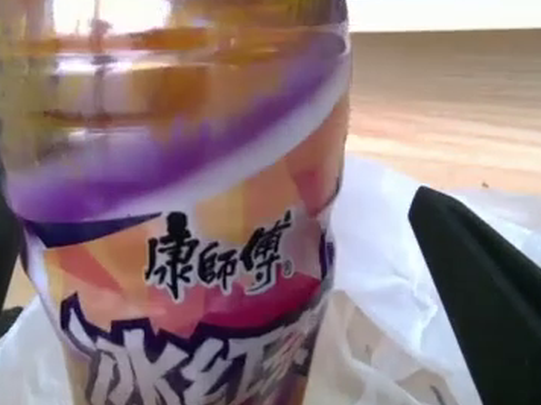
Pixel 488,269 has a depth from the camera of 104 millimetres.
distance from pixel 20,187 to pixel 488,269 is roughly 87 millimetres
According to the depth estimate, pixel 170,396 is 82 millimetres from the camera.
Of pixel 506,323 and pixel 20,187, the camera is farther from pixel 506,323.
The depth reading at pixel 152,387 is 81 millimetres.
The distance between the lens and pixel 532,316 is 92 millimetres.
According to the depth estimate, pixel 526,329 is 91 millimetres from the camera.
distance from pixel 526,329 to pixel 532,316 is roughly 3 millimetres
